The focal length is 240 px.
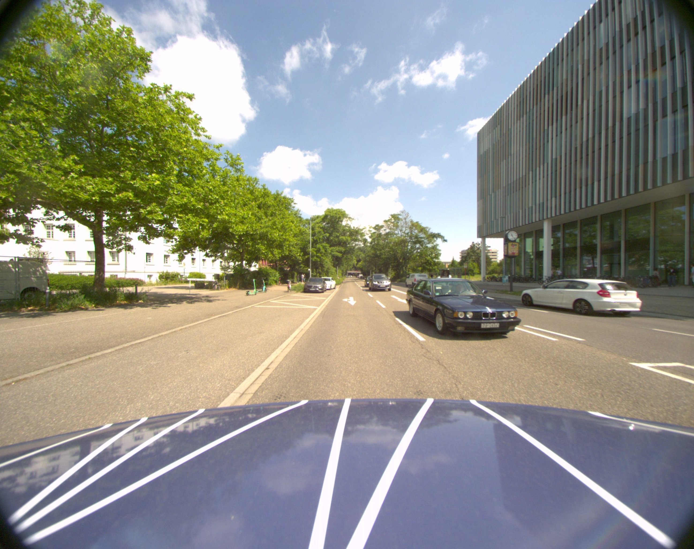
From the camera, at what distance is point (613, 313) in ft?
27.8

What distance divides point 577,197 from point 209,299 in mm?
35793

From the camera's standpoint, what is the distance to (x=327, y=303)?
15.3 metres

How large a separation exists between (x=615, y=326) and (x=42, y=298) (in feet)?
67.9

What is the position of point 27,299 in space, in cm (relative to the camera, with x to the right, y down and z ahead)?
(-1437, 97, 1093)

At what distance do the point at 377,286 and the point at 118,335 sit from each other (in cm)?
1823

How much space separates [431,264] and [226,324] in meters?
66.8

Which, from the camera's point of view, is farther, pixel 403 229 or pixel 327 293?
pixel 403 229

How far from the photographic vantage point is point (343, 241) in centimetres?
4860

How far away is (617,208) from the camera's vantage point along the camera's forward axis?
24.9 meters

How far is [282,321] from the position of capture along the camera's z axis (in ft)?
29.3

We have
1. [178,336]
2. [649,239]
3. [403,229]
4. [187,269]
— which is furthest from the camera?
[403,229]

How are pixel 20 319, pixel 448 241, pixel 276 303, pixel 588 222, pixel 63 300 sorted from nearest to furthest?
pixel 20 319
pixel 63 300
pixel 276 303
pixel 588 222
pixel 448 241

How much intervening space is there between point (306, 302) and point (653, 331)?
13.9 meters

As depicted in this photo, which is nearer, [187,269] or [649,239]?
[649,239]

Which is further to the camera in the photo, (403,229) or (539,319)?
(403,229)

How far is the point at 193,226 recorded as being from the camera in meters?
9.62

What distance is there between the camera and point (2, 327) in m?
6.84

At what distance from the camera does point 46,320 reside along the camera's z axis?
7.89m

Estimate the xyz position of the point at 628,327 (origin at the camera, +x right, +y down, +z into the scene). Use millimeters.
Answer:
(8820, 1592, 7678)

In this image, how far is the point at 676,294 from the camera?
53.2 ft

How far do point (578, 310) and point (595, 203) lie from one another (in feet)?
73.1

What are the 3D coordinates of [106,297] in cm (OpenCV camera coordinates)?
(-1063, 91, 1072)
